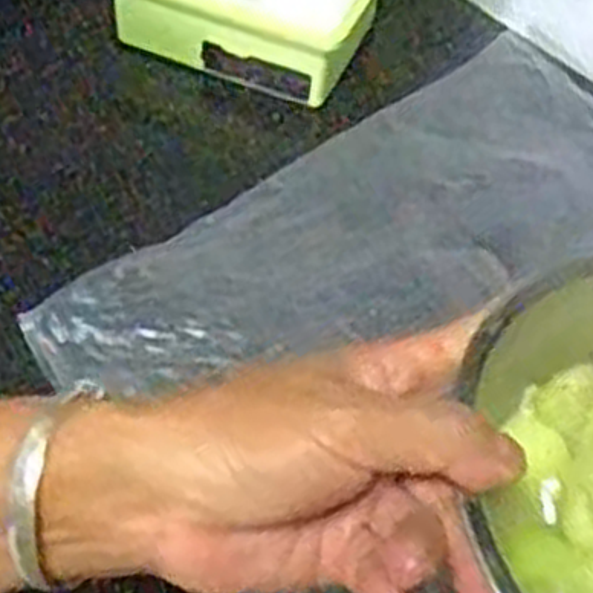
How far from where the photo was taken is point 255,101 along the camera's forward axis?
772mm

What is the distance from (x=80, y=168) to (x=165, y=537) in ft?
1.45

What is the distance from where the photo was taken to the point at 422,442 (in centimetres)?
33.4

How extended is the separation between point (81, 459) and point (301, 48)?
0.47 metres

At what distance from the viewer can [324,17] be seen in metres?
0.75

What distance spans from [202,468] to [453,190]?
1.495 feet

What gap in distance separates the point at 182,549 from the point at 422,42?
0.54 metres

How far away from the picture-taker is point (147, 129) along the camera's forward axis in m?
0.76

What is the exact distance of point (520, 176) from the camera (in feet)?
2.50

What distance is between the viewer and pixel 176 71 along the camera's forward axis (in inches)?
30.75

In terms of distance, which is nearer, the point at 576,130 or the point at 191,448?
the point at 191,448

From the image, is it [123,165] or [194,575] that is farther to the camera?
[123,165]

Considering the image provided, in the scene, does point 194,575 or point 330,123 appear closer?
point 194,575

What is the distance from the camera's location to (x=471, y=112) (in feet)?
2.57

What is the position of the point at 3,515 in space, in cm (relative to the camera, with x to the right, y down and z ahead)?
(-8.1, 6.1, 33.3)

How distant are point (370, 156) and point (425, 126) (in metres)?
0.05

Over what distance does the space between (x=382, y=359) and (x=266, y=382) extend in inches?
1.89

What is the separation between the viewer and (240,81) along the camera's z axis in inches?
30.43

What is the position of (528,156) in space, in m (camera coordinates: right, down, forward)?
(0.148, -0.090, 0.770)

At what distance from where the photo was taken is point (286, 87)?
768 mm

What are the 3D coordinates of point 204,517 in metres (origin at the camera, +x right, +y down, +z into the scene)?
(-0.025, 0.060, 0.329)
